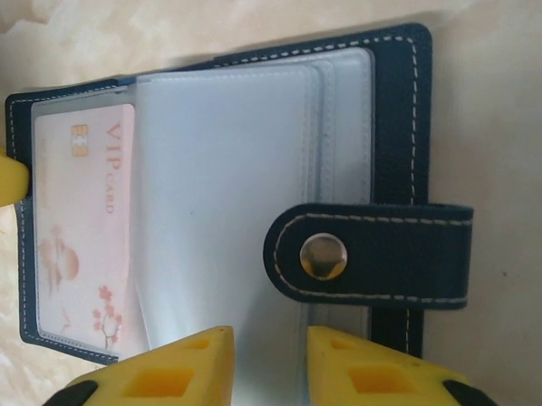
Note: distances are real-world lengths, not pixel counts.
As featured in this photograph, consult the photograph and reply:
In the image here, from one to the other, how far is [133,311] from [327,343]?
78mm

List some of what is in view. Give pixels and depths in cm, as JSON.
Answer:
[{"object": "clasp strap", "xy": [377, 259], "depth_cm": 7.9}, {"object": "pale pink VIP card", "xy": [78, 233], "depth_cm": 14.4}]

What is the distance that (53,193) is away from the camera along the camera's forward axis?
0.485 ft

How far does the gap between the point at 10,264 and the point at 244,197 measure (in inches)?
5.31

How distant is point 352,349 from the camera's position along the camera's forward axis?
0.248ft

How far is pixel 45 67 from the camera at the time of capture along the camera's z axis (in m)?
0.143

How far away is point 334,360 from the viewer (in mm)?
70

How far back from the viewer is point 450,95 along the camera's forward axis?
8.7 cm

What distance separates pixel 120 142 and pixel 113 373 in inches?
3.48

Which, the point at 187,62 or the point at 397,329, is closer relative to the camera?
the point at 397,329

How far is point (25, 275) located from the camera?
0.523 ft

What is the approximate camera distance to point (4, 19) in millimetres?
151

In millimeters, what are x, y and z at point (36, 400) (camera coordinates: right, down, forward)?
(-112, 94, 166)

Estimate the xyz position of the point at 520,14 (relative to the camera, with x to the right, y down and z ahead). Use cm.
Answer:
(5.6, -4.2, 8.1)

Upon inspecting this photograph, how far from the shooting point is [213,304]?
0.107 meters

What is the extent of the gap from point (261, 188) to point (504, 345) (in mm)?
73

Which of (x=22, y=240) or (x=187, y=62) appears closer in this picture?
(x=187, y=62)

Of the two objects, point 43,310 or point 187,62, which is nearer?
point 187,62
